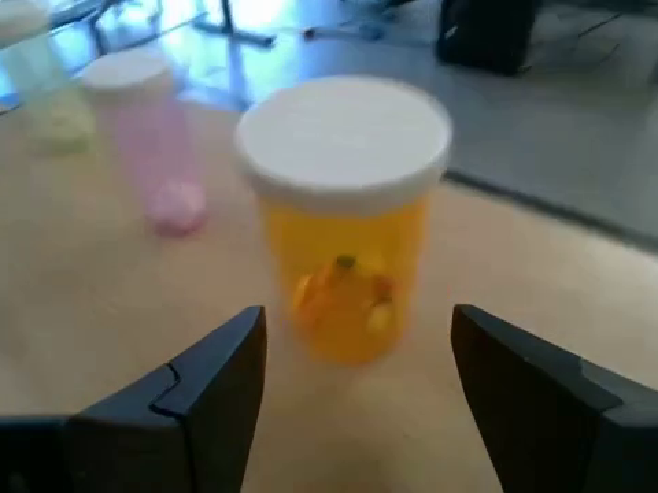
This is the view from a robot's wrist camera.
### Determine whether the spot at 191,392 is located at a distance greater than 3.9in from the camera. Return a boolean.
false

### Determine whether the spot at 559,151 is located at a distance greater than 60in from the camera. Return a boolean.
true

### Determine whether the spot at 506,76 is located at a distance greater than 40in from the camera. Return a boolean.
true

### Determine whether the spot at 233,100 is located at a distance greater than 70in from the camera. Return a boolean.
true

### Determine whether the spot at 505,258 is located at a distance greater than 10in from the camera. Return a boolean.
false

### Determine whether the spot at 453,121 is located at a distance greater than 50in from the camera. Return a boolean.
true

